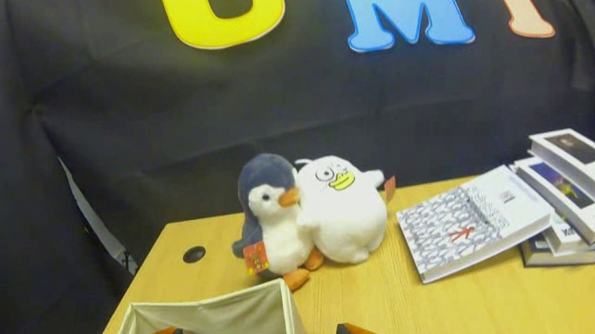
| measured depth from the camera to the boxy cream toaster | no boxy cream toaster visible |
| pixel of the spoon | not in view |
